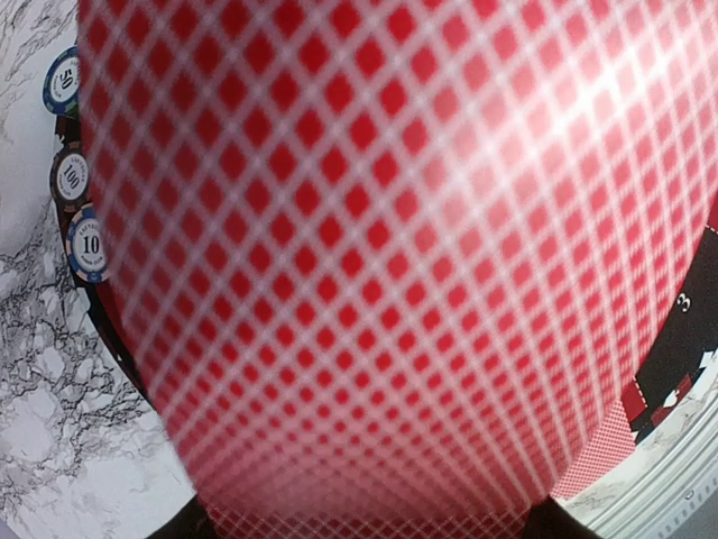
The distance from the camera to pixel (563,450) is 5.5 cm.
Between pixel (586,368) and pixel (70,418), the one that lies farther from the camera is pixel (70,418).
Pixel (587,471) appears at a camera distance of 20.5 cm.
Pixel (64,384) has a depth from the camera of 19.6 cm.
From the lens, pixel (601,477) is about 20.8 cm away.
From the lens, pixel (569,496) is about 20.8 cm away.
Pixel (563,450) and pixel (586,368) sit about 1.7 cm from each other.
